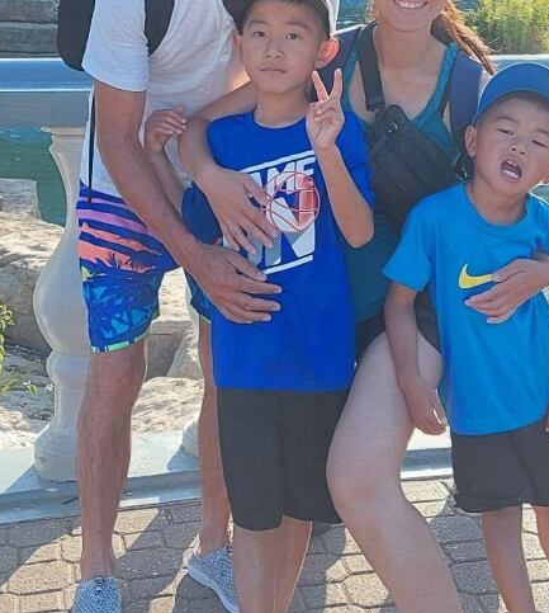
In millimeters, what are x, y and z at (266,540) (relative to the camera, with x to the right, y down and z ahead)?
(-14, 463, 2439)

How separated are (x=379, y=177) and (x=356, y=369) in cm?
39

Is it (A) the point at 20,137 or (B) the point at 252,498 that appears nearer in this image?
(B) the point at 252,498

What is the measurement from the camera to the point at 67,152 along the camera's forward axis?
316cm

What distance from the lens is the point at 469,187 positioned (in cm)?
243

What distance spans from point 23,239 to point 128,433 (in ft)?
18.3

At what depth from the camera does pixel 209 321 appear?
2.71m

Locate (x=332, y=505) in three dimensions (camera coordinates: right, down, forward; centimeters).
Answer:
(12, 39, 241)

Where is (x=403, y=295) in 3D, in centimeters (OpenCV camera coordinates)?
(25, -2, 238)

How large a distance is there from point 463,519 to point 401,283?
40.1 inches

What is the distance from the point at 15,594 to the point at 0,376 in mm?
3845

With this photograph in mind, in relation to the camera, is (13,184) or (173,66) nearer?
(173,66)

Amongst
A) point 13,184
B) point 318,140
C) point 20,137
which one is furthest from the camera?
point 20,137

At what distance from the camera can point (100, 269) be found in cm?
265

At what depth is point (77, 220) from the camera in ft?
8.95

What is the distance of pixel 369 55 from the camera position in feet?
8.06

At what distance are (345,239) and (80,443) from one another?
2.71 ft

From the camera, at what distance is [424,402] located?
233cm

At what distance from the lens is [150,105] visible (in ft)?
8.59

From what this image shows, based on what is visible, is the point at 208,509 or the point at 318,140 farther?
the point at 208,509

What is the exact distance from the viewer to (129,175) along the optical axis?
2465mm

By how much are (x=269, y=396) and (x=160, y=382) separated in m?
3.15

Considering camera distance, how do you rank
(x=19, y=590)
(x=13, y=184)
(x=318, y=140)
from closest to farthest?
(x=318, y=140)
(x=19, y=590)
(x=13, y=184)
